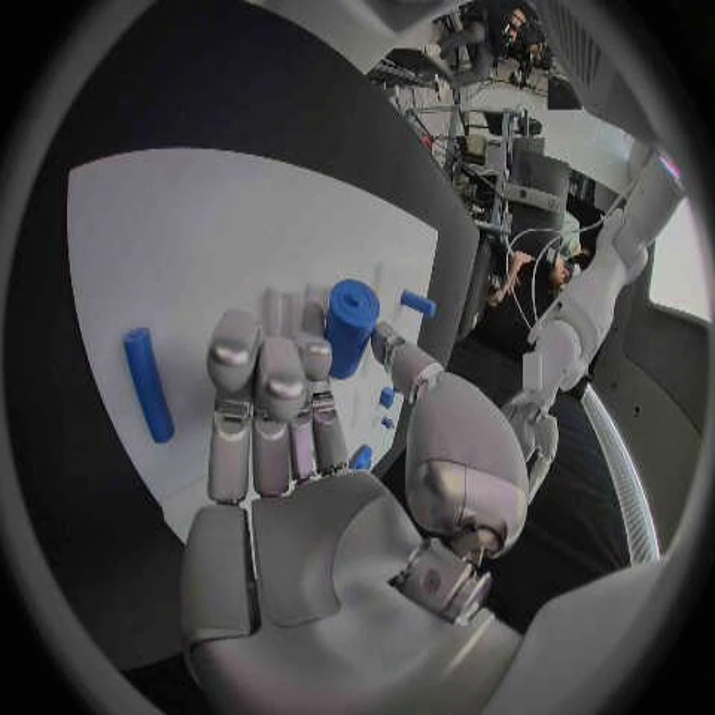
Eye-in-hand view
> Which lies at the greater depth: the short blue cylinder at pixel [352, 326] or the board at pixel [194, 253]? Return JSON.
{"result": "short blue cylinder"}
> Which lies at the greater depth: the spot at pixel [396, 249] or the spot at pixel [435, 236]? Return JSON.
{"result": "spot at pixel [435, 236]"}
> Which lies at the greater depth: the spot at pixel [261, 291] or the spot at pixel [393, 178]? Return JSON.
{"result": "spot at pixel [393, 178]"}
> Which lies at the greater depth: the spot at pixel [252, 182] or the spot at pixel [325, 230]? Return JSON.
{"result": "spot at pixel [325, 230]"}
